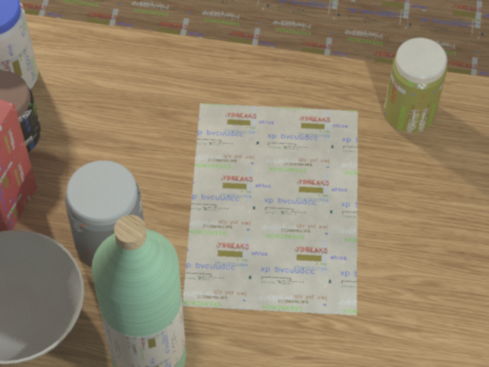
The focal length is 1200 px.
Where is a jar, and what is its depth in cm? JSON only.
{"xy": [99, 203], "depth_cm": 137.9}
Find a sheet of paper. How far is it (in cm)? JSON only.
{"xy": [273, 210], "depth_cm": 151.9}
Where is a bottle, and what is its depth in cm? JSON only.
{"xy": [140, 297], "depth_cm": 119.0}
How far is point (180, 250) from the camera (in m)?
1.489
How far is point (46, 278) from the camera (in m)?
1.454
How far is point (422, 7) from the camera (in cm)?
261.1
